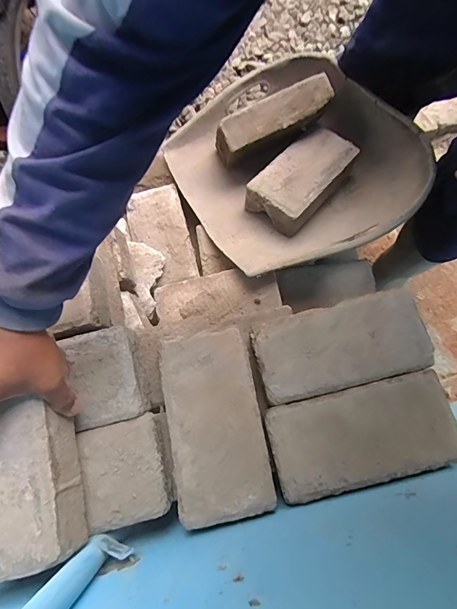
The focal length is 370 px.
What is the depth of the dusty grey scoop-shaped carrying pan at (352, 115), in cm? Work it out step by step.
Edges: (211, 239), (405, 116)
True size ≈ 41.3 cm
Size in the image = √((405 - 211)² + (239 - 116)²) = 230 px
Distance from the camera = focal length · true size / size in the image = 370 · 41.3 / 230 = 66.4 cm
